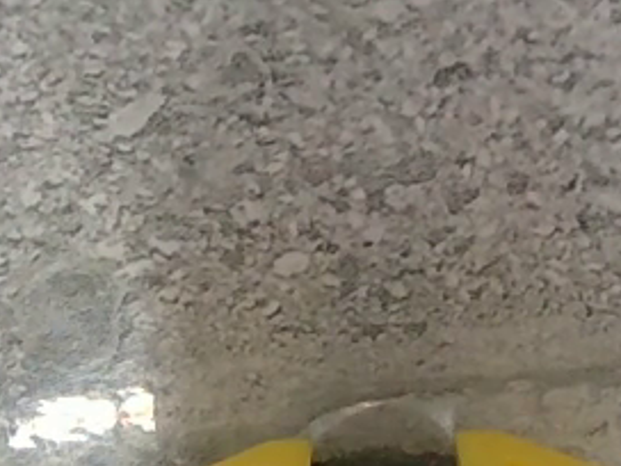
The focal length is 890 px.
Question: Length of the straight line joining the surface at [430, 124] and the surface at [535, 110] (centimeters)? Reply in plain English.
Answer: The vector from the surface at [430, 124] to the surface at [535, 110] has a length of 1.0 cm.

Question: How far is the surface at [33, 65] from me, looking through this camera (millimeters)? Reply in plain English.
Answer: The depth of the surface at [33, 65] is 82 mm.

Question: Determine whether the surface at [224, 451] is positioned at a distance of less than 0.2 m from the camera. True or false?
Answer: true

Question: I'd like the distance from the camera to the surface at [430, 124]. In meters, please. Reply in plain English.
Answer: In this image, the depth of the surface at [430, 124] is roughly 0.081 m.

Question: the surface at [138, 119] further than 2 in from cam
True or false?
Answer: true

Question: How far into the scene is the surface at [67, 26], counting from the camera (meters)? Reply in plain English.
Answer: Looking through the camera, the surface at [67, 26] is about 0.080 m away.

